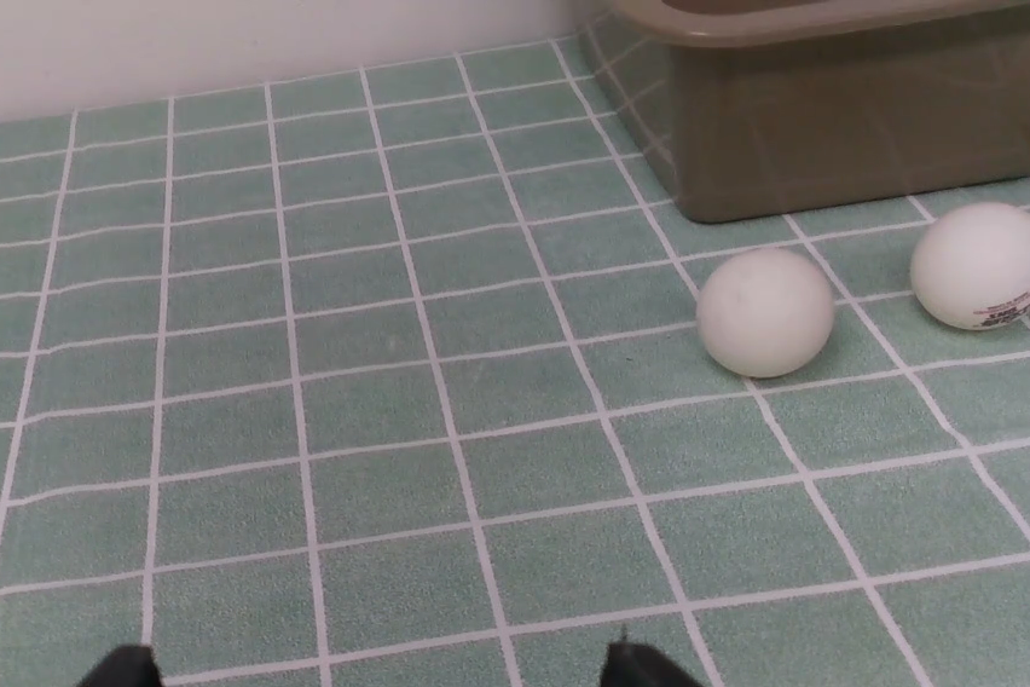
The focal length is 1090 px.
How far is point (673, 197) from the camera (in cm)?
42.2
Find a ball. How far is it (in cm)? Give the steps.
Position in the image: (768, 300)
Edges: (765, 248), (765, 377)
Apparent size = 377 - 248 = 129 px
Physical size ≈ 4.0 cm
Depth = focal length × physical size / apparent size = 1090 × 4.0 / 129 = 33.8 cm
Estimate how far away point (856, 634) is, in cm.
28.1
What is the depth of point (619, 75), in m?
0.460
